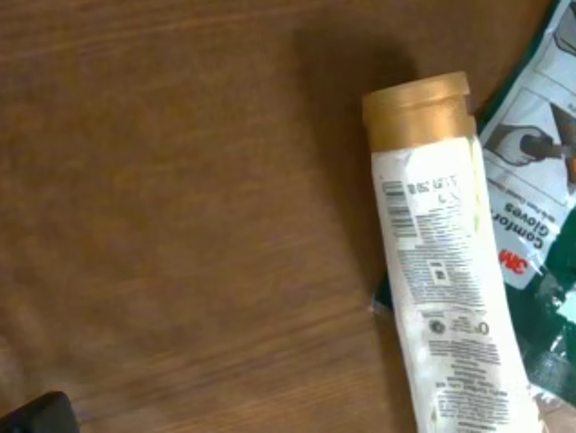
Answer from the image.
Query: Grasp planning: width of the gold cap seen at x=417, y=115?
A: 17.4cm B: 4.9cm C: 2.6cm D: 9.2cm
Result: C
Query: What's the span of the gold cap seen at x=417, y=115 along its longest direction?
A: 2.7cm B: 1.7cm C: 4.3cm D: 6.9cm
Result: C
